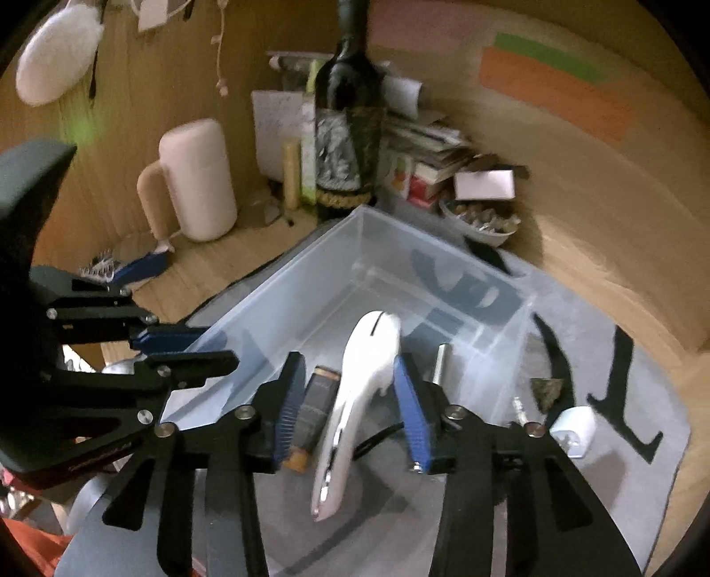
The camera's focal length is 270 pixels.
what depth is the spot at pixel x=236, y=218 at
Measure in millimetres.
346 millimetres.
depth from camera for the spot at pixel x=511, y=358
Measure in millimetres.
145 millimetres.
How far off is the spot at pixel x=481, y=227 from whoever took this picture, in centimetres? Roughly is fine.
29 centimetres.
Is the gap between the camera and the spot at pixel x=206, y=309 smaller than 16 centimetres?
No.
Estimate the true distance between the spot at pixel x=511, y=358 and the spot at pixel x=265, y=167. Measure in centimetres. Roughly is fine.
41 centimetres.
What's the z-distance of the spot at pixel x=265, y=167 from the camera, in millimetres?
387 millimetres.
